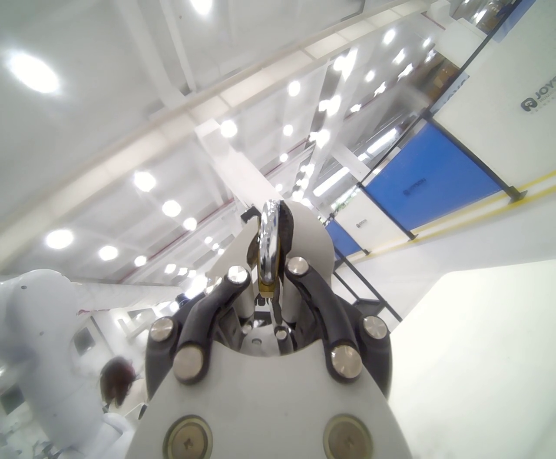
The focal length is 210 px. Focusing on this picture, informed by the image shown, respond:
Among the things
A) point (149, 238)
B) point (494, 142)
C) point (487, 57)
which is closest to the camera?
point (487, 57)

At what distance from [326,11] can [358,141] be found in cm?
364.4

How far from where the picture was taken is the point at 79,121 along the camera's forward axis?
2.483 m

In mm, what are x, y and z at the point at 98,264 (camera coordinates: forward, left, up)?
(4277, 3771, -960)

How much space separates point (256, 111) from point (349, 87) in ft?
7.047

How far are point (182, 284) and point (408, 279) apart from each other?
250.15 inches

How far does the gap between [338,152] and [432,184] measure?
3823 mm

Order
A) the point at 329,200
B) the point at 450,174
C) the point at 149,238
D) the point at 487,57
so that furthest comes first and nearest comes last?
the point at 329,200 → the point at 149,238 → the point at 450,174 → the point at 487,57

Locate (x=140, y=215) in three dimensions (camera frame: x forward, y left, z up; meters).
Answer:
(4.106, 2.706, 0.083)

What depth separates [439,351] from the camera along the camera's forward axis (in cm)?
38.1

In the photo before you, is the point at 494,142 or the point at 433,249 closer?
the point at 494,142

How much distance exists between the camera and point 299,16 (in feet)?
10.212

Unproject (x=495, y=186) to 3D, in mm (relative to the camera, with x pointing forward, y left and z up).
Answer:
(1827, -2076, 312)

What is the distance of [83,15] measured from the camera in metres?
1.794

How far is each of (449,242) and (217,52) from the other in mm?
3822

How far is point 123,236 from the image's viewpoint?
13.783 ft

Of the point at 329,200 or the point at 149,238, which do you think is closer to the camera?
the point at 149,238

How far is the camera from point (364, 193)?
3149 millimetres

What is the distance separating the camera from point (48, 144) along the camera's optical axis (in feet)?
7.813

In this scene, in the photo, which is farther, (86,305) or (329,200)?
(329,200)

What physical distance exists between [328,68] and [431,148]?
327.9cm

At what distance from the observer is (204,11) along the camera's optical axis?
2411 millimetres

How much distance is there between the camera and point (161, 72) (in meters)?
2.658
